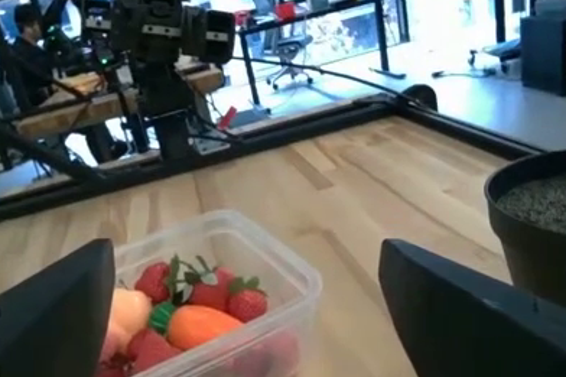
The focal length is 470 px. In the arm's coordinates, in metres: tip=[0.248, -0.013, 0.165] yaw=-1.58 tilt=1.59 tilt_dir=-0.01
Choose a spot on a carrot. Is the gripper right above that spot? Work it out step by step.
Carrot: pixel (197, 325)
Spot straight below the gripper: below the picture
Offset right in the picture: about -0.059 m
Offset up in the picture: about 0.177 m
Picture right, in the arm's axes = (cos(yaw), sin(yaw)) = (cos(-1.58), sin(-1.58)) = (-0.009, -1.000)
Picture up, in the arm's axes = (-sin(yaw), cos(yaw)) = (1.000, -0.009)
Move = offset right * picture right + offset up * picture up = -0.059 * (-0.009, -1.000) + 0.177 * (1.000, -0.009) = (0.178, 0.057) m
Goal = tip + move = (0.248, -0.013) + (0.178, 0.057) = (0.426, 0.044) m
Distance to move = sqrt(0.178^2 + 0.057^2) = 0.187 m
Lined up (within 0.02 m)? 0.187 >= 0.02, so no
